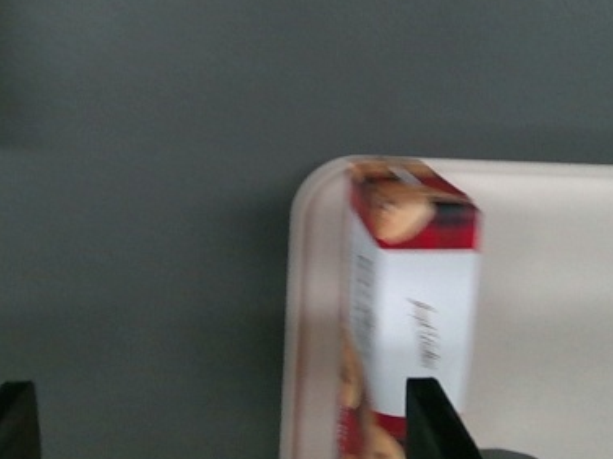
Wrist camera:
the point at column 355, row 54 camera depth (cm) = 33
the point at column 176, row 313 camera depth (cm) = 36
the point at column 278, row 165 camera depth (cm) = 34
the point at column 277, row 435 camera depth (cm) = 39
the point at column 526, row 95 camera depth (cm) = 35
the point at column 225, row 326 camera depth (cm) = 36
